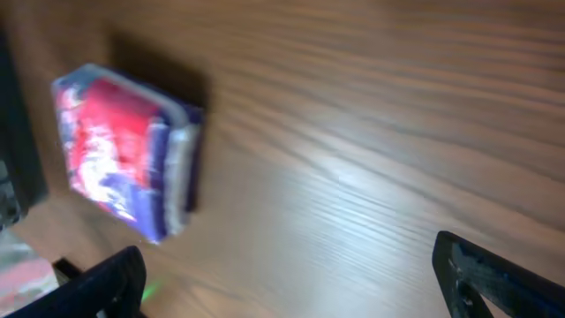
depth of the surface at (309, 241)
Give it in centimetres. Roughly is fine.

24cm

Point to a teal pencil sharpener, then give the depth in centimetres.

I don't see any teal pencil sharpener in this image.

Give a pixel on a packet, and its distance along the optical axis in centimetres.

(124, 163), 22cm

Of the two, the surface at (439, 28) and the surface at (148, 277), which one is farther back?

The surface at (148, 277)

